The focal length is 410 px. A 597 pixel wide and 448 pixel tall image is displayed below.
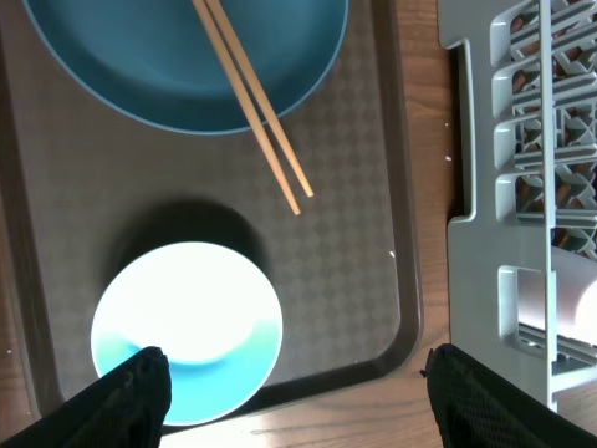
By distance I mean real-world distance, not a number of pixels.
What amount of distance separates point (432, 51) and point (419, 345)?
264 millimetres

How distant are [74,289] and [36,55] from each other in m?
0.160

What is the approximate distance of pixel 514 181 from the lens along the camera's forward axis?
12.23 inches

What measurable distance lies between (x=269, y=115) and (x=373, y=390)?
9.97 inches

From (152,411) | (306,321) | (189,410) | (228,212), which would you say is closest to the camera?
(152,411)

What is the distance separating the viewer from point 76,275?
0.917 feet

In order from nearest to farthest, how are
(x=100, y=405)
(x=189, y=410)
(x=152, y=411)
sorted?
1. (x=100, y=405)
2. (x=152, y=411)
3. (x=189, y=410)

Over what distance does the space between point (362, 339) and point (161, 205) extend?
0.653 ft

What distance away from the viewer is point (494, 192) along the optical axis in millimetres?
317

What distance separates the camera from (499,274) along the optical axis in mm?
318

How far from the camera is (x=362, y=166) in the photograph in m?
0.340

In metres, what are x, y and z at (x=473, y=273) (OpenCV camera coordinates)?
(0.149, 0.042, 0.344)

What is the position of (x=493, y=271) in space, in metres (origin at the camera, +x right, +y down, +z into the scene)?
(0.156, 0.038, 0.324)

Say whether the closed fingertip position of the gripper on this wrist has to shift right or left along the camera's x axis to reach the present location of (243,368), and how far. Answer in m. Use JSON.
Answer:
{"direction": "left", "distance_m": 0.038}

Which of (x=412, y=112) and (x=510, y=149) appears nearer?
(x=510, y=149)

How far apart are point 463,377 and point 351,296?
0.884ft

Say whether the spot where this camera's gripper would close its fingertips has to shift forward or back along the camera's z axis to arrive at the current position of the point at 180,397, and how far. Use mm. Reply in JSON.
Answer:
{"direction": "forward", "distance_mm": 180}

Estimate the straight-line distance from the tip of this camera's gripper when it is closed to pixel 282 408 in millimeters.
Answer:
267

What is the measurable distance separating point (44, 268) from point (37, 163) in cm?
7.1

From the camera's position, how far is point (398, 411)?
36.6cm

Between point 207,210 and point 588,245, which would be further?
point 588,245

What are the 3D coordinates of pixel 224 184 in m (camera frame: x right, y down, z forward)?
(-0.056, -0.030, 0.308)

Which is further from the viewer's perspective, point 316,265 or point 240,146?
point 316,265

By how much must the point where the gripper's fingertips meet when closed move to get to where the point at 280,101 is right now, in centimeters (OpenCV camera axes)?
(-1.1, -11.9, 18.4)

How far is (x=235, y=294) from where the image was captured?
302mm

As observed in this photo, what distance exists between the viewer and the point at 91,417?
6.5cm

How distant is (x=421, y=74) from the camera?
35.5 cm
